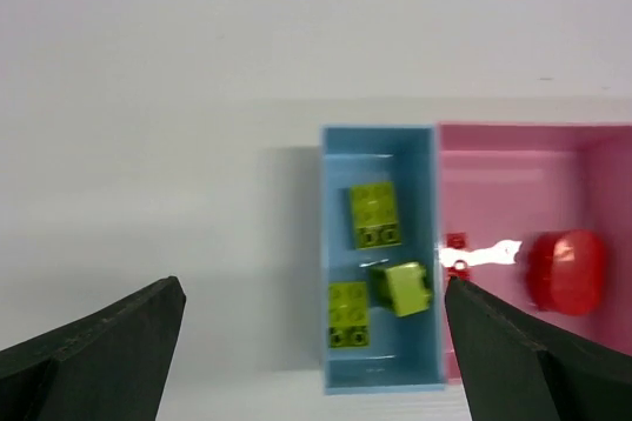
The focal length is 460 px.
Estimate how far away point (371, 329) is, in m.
0.35
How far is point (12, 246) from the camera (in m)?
0.34
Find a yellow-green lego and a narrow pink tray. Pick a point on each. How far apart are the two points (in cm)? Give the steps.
Yellow-green lego: at (373, 200), depth: about 34.2 cm
Narrow pink tray: at (518, 182), depth: about 36.8 cm
Offset in the image plane: about 11.9 cm
Depth offset = 36.8 - 34.2 = 2.6 cm
Total distance = sqrt(offset in the image plane^2 + depth offset^2) = sqrt(11.9^2 + 2.6^2) = 12.2 cm
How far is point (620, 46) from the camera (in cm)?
38.9
